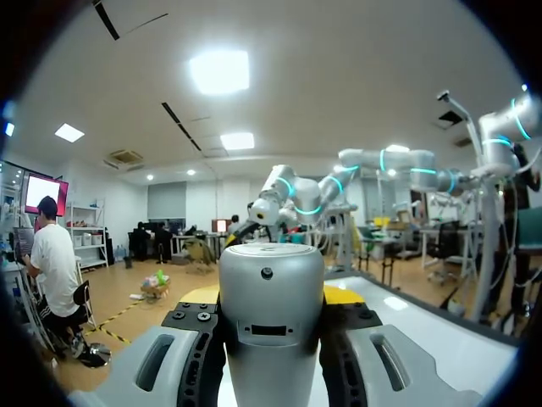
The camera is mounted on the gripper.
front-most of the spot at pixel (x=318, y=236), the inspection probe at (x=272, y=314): inspection probe at (x=272, y=314)
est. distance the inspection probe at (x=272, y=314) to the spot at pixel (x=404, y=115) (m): 3.35
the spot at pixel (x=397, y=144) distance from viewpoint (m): 3.20
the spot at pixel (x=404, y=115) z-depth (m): 2.09
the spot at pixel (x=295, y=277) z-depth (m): 0.07
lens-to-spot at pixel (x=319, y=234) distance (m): 4.80
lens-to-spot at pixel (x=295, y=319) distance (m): 0.07
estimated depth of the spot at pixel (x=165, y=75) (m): 1.27
